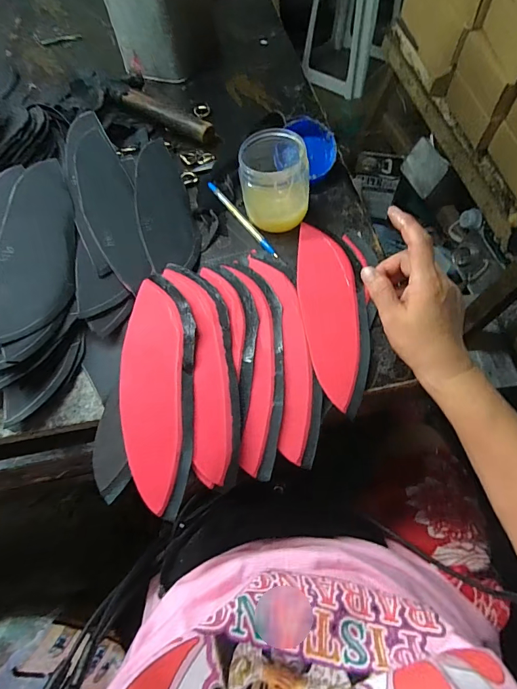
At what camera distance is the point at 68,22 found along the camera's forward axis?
0.70 metres

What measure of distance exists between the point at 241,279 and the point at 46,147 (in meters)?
0.28

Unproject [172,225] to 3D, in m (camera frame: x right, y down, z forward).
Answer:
(-0.101, -0.140, 0.443)

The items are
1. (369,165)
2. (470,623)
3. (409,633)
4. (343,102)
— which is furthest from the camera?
(343,102)

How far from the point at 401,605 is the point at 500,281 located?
59.3 cm

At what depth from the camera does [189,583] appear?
35.7 centimetres

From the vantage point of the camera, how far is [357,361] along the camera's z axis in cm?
35.6

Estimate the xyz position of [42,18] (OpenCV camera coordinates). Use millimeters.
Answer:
(-409, -617, 713)

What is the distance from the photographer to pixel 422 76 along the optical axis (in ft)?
3.48

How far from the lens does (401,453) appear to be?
0.54 m

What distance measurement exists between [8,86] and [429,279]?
734mm

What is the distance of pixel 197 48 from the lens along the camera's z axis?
1.989 ft

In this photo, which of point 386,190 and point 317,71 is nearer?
point 386,190

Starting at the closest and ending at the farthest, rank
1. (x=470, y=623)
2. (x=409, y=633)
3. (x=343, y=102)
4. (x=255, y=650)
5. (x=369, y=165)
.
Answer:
(x=255, y=650)
(x=409, y=633)
(x=470, y=623)
(x=369, y=165)
(x=343, y=102)

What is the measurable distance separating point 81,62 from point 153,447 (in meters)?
0.68

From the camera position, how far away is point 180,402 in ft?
1.06

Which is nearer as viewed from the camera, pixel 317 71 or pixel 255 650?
pixel 255 650

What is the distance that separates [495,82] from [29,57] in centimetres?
90.9

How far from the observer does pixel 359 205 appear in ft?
1.50

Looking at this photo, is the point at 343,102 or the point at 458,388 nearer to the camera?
the point at 458,388

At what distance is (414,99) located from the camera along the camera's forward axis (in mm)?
1084

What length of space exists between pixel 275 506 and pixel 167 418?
7.50 inches

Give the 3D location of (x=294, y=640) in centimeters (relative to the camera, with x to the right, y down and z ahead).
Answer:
(2.5, 20.8, 26.5)
